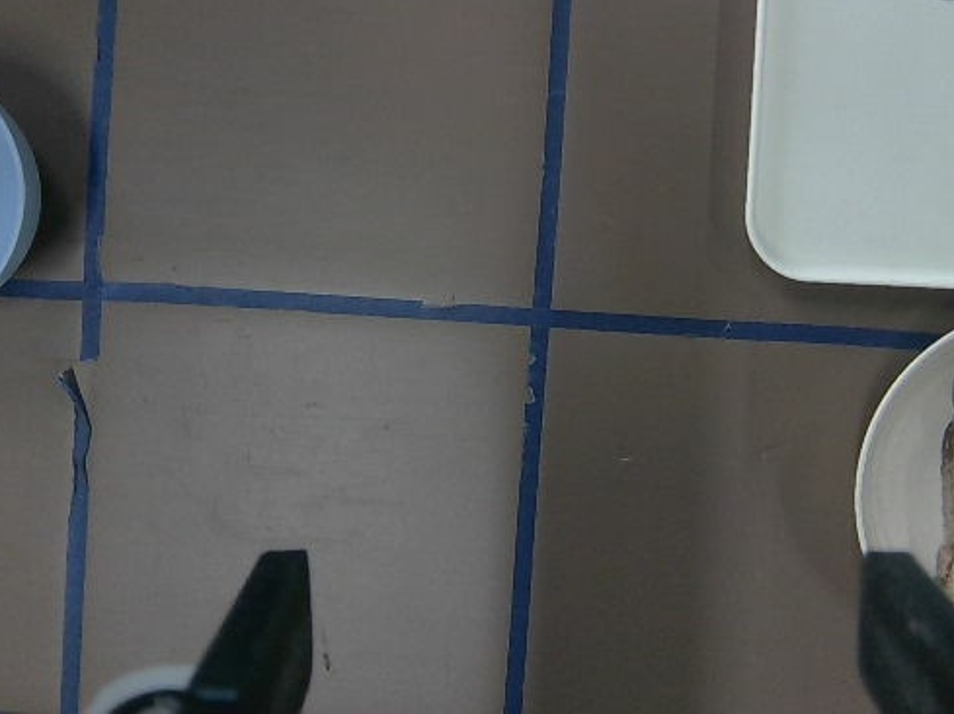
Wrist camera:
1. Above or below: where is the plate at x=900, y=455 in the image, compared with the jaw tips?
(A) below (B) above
(B)
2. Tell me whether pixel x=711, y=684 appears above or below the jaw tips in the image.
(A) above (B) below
(B)
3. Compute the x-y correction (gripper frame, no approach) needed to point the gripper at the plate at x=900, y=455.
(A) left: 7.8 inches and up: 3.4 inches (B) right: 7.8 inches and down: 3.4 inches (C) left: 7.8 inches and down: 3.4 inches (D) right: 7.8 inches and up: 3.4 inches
(B)
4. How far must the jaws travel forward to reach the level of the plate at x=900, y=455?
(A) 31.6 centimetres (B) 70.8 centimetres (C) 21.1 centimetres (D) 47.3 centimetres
(A)
